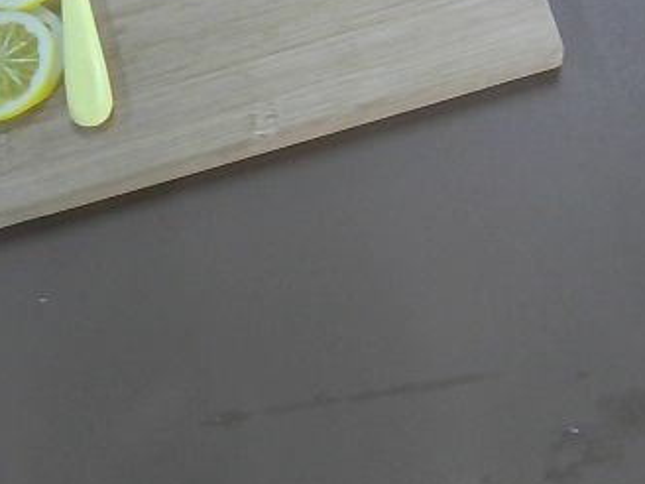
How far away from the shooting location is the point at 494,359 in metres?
0.398

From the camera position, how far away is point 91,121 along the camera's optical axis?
44.4 cm

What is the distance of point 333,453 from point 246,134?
0.153 m

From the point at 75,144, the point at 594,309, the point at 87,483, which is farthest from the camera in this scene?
the point at 75,144

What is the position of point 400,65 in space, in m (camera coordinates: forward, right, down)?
(0.427, 0.037, -0.083)

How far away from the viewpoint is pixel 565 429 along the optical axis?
1.259 feet

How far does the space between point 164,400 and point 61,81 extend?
165 millimetres

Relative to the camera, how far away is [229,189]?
17.52 inches

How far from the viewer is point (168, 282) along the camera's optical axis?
0.438 meters

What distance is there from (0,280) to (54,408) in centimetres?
7.1

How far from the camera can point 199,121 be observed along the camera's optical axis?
0.439 metres

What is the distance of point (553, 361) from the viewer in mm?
392

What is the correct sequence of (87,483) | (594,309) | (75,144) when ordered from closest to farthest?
(594,309)
(87,483)
(75,144)

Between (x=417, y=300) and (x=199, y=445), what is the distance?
11.9cm

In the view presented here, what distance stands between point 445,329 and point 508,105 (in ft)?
0.366

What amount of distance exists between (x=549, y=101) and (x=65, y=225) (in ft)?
0.796

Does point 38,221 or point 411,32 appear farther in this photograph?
point 38,221

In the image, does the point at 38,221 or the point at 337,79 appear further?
the point at 38,221

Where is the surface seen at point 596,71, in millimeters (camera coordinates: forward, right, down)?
(423, 129, -80)

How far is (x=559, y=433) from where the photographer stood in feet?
1.258

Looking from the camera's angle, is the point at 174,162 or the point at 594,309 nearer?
the point at 594,309

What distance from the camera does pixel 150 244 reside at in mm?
445

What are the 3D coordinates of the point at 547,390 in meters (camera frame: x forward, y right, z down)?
(0.389, 0.098, 0.065)
